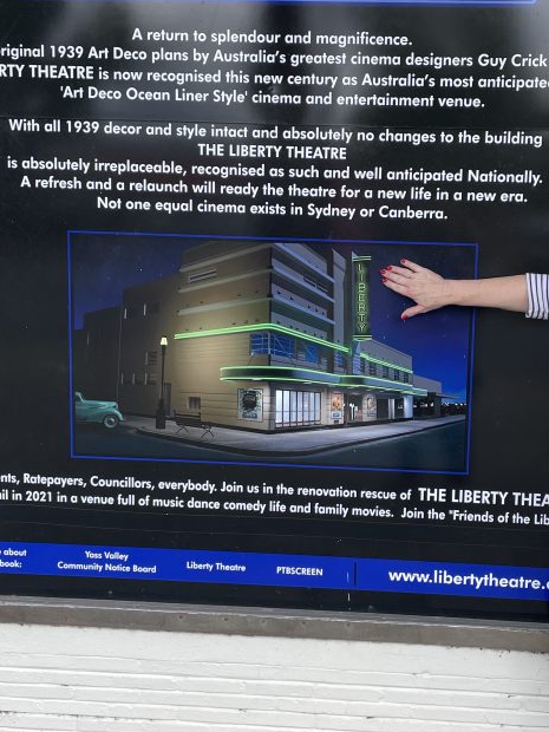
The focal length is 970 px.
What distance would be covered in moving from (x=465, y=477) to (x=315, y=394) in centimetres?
51

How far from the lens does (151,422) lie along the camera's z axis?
9.70 ft

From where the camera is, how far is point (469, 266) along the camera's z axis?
2.74 m

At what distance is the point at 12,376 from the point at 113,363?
0.33 metres

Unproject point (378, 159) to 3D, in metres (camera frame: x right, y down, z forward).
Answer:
(0.30, -0.58, 2.73)

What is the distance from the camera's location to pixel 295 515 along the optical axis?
2916 millimetres

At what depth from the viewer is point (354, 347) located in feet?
9.27

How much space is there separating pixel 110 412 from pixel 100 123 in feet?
2.81

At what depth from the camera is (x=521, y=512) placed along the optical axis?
2817mm

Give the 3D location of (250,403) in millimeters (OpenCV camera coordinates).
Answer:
(-68, 111, 2901)

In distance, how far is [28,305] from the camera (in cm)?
297

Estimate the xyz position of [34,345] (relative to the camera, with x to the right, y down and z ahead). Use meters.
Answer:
(-0.72, -0.06, 2.99)

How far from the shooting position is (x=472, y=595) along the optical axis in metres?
2.87

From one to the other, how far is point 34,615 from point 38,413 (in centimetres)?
64

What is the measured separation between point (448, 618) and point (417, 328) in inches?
34.7

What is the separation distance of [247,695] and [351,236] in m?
1.46

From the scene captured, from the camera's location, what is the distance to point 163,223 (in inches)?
113

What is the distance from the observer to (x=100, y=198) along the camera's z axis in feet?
9.48
